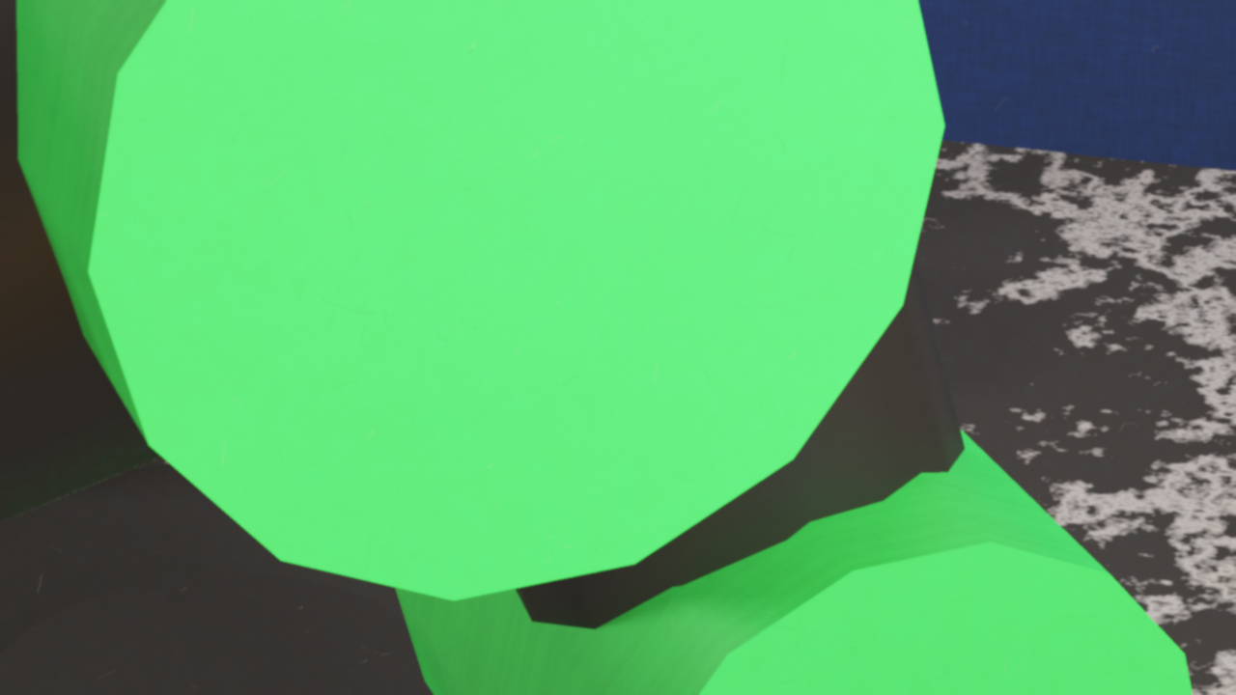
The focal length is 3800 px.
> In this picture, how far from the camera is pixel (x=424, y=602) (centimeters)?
~66.7 cm
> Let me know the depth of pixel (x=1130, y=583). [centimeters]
~100.0 cm
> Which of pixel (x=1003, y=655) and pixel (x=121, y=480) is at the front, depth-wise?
pixel (x=1003, y=655)
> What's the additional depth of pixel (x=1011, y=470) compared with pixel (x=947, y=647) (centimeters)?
~46.7 cm
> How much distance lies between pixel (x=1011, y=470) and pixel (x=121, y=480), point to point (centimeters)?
~24.6 cm
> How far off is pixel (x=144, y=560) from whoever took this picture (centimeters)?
~101.3 cm
